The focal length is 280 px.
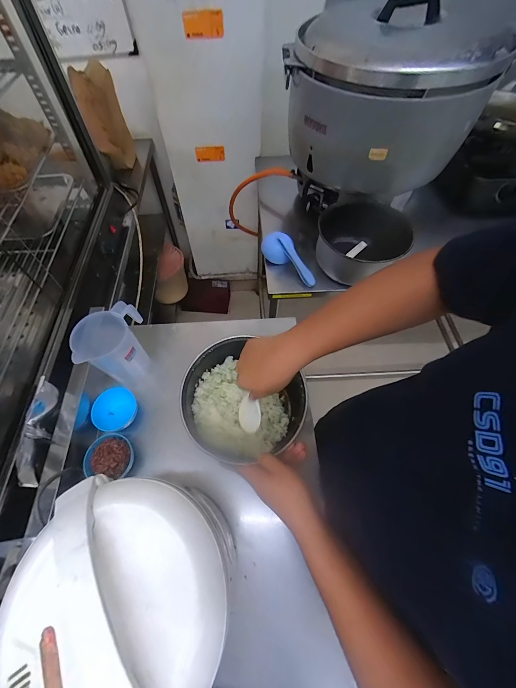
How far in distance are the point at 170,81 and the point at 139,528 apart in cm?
127.7

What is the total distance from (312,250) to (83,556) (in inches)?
37.27

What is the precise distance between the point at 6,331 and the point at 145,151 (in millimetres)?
1056

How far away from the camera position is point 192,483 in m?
0.549

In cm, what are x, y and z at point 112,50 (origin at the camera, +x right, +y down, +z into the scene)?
(-53.1, -106.5, 94.1)

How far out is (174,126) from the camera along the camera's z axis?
3.399ft

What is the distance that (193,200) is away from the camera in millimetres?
1295

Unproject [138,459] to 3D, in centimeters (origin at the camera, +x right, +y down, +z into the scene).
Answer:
(-27.1, 25.8, 62.0)

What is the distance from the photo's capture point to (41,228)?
2.452ft

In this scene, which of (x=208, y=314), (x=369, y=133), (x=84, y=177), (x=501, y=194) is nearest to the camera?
(x=369, y=133)

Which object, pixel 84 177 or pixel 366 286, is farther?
pixel 84 177

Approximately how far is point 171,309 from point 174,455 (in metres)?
1.224

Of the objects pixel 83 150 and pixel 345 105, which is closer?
pixel 345 105

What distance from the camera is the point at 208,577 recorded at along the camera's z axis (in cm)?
32.1

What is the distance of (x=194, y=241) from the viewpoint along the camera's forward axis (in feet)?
5.006

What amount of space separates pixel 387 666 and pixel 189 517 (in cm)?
23.8

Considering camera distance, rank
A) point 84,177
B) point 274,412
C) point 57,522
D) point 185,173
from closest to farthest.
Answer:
point 57,522, point 274,412, point 84,177, point 185,173

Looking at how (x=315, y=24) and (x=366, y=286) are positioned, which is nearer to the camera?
(x=366, y=286)

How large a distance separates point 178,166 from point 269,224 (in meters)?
0.507

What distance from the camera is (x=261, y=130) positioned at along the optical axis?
1.033m

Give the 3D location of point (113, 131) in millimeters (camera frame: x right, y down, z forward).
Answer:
(-529, -770, 953)

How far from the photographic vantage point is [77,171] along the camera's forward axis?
0.757 m

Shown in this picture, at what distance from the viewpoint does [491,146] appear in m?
0.865
